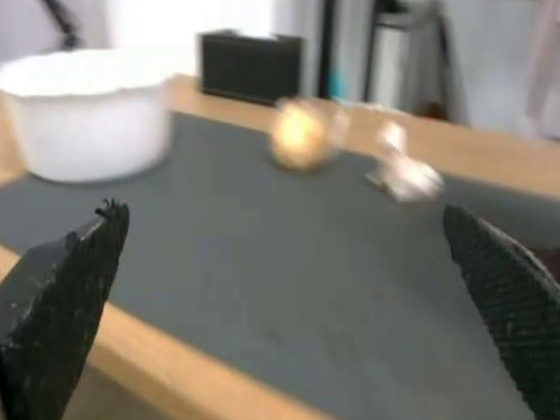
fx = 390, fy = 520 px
Prompt: Please report the distance between the lens and the spot at column 21, row 366. Give it in cm. Round it.
Response: 7

Prompt: In terms of distance from the camera, by what margin does the spot at column 370, row 349 exceed the spot at column 483, row 270 in cm? Round it.
Response: 19

Prompt: Say whether the spot at column 508, row 286 sits closer to the lens than the spot at column 248, row 309 does. Yes or no?
Response: yes

Prompt: What's the distance to the spot at column 156, row 273 from the camera position in cm? Round it.
Response: 36

